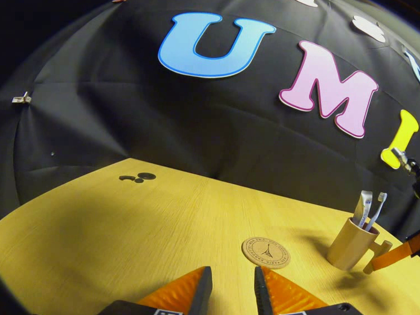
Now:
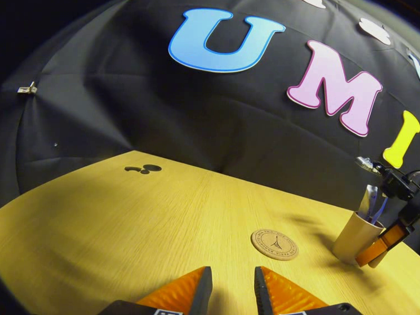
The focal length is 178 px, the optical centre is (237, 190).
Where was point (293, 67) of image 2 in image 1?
[285, 69]
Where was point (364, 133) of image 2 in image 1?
[360, 134]
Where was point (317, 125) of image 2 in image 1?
[312, 128]
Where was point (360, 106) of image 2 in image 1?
[356, 107]
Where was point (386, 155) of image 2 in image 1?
[384, 156]
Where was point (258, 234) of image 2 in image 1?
[249, 243]
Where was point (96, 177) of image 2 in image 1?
[92, 186]
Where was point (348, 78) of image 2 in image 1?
[342, 79]
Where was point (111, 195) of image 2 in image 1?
[105, 205]
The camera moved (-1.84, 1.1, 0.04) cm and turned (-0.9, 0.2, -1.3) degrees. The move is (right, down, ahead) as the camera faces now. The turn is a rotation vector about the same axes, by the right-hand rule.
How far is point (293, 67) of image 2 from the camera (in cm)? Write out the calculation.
Match in image 1: (285, 69)
Lens distortion: too large to triangulate
Estimated depth ≈ 39.9 cm
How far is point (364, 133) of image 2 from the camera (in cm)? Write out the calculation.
Match in image 1: (360, 134)
Lens distortion: too large to triangulate
Estimated depth ≈ 51.7 cm
